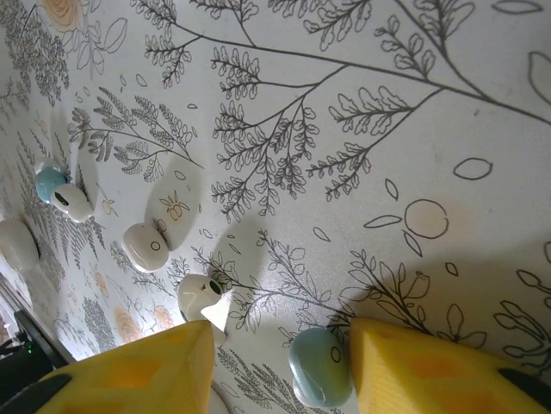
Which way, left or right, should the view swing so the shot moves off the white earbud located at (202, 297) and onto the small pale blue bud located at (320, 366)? right
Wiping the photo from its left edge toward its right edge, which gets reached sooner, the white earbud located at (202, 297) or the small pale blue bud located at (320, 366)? the white earbud
